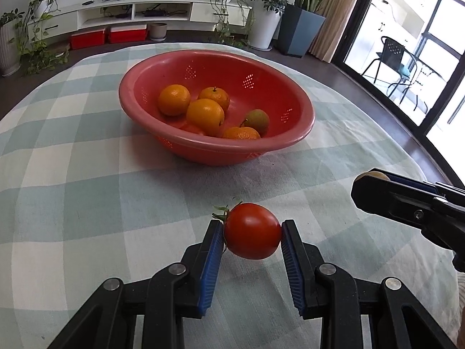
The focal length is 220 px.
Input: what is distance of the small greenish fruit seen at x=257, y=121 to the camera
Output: Approx. 23.7cm.
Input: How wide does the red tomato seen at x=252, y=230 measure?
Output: Approx. 3.0cm.
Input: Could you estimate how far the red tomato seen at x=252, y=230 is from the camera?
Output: Approx. 10.6cm.
